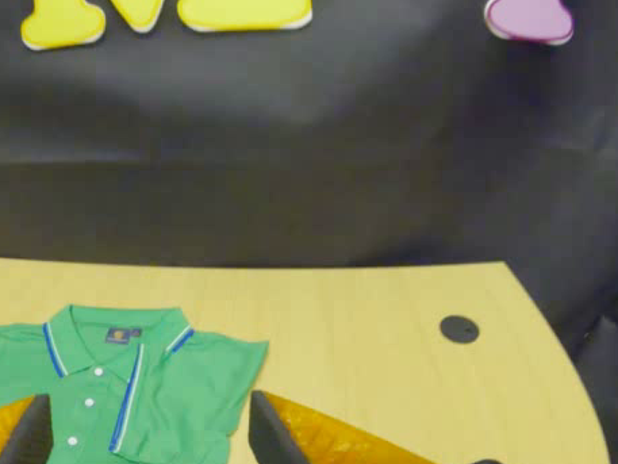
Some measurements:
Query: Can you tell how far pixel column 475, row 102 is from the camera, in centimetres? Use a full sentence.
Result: From the lens, pixel column 475, row 102 is about 50.2 centimeters away.
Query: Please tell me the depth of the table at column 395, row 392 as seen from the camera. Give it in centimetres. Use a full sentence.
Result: From where the picture was taken, the table at column 395, row 392 is about 43.3 centimeters away.
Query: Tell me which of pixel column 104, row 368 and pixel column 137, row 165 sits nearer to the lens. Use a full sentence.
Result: Depth-wise, of pixel column 104, row 368 and pixel column 137, row 165, the nearer is pixel column 104, row 368.
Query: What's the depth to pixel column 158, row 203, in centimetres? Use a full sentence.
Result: The photo places pixel column 158, row 203 at a depth of 53.9 centimeters.
